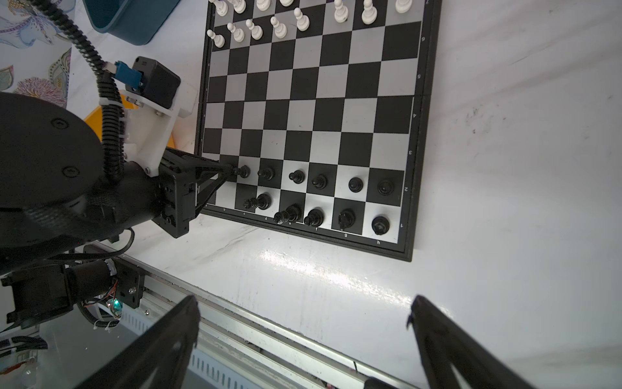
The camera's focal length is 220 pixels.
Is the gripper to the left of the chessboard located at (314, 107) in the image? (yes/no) yes
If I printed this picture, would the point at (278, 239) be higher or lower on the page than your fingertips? The point at (278, 239) is higher in the picture.
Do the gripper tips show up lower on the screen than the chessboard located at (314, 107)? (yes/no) Yes.
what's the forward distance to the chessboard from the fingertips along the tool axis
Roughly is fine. 0.21 m ahead.
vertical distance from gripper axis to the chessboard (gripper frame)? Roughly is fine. Looks like 0.05 m up.
